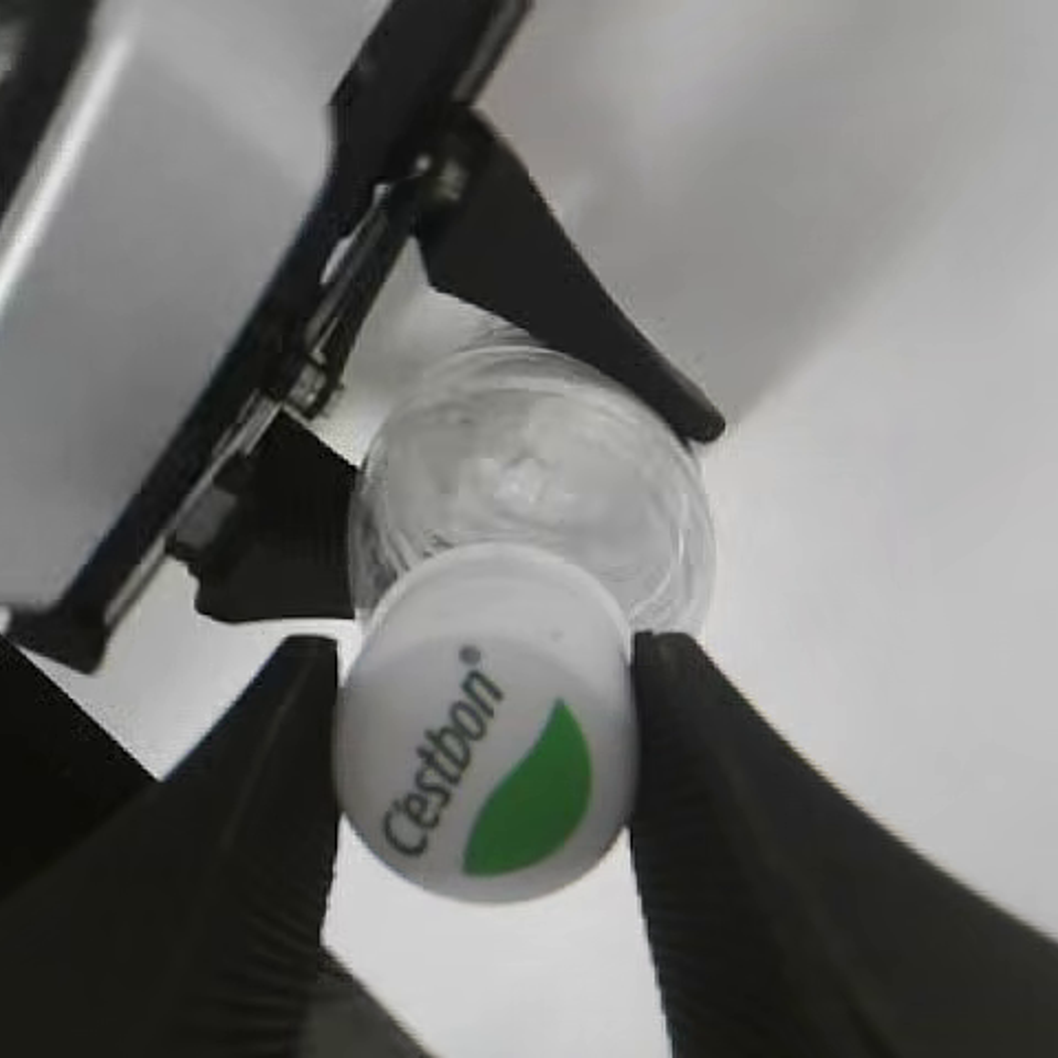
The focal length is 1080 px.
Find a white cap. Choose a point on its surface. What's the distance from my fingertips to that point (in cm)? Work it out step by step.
Where the fingertips would meet: pixel (488, 715), depth ~ 12.1 cm
White cap: pixel (486, 754), depth ~ 10.3 cm
Ahead = object depth - fingertip depth = 10.3 - 12.1 = -1.8 cm
Right of the fingertips ~ 0.0 cm
Down from the fingertips ~ 0.0 cm
Straight-line distance = sqrt(ahead**2 + right**2 + down**2) = sqrt((-1.8)**2 + 0.0**2 + 0.0**2) = 1.8 cm
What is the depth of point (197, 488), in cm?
18.8
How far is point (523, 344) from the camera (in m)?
0.192
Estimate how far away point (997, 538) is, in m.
0.266
